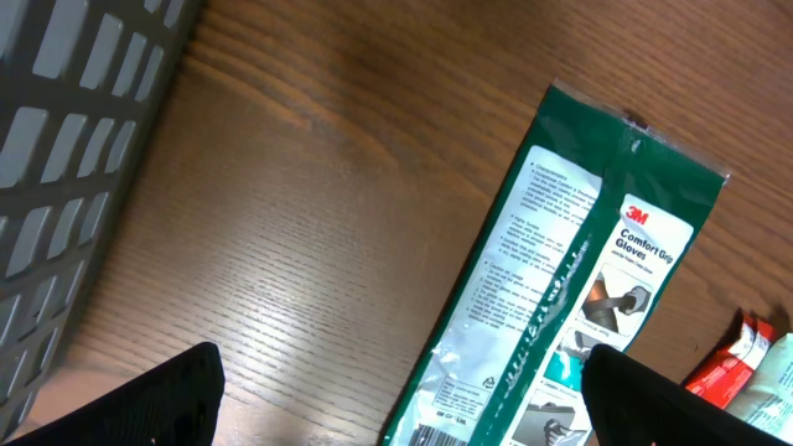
Input: Compared with the right side of the image, does the left side show less or more of the green glove pack? Return JSON.
Output: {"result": "less"}
Input: Which way should the green glove pack slide to get farther from the centre of the photo, left or right? Return JSON.
Output: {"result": "right"}
